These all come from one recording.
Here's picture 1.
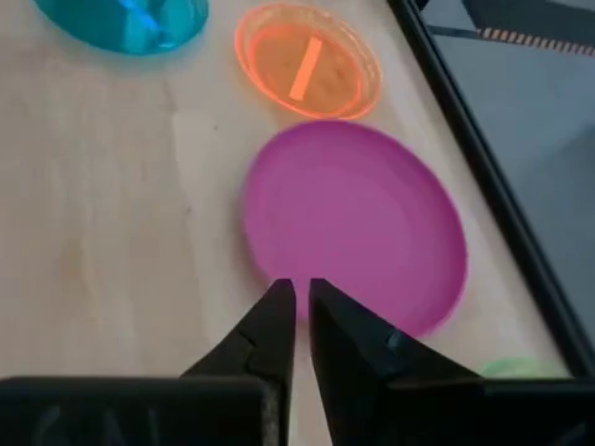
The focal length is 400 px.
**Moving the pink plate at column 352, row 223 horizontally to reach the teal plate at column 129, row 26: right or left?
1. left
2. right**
1

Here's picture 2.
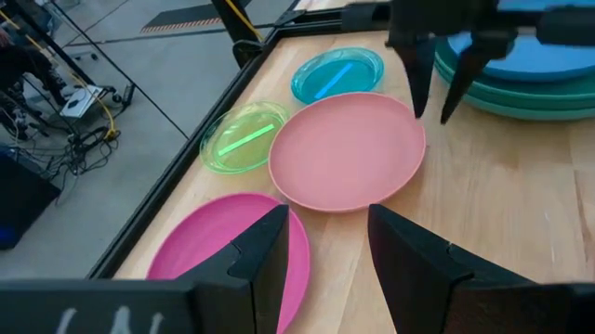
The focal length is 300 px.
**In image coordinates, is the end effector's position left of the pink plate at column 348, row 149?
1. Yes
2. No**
1

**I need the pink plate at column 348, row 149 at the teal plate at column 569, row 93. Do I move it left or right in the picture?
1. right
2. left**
1

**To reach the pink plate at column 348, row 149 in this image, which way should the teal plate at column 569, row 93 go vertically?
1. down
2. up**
1

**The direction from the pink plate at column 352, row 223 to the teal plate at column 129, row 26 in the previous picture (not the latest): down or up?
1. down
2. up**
2

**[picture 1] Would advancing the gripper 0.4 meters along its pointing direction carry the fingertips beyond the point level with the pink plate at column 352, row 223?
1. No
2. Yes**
2

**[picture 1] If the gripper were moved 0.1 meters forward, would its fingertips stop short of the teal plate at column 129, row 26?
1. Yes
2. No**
1

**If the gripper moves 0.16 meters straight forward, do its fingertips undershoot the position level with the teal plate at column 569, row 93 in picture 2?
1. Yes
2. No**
1

